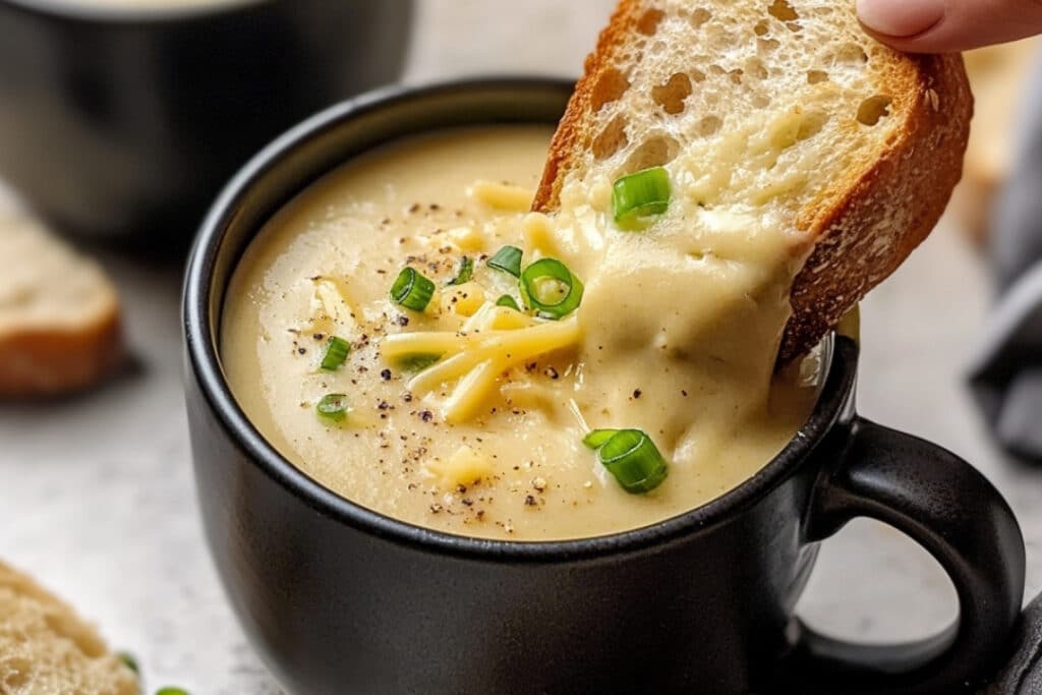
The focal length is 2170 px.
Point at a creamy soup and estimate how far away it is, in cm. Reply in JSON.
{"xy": [496, 363], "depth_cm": 33.8}
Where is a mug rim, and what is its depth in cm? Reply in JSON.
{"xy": [390, 525], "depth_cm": 31.5}
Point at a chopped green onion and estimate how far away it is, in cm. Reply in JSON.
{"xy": [634, 461], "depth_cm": 32.7}
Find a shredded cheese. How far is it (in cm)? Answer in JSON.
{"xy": [478, 354], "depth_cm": 33.9}
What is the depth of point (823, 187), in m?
0.333
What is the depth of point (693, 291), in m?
0.333
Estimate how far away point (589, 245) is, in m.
0.347
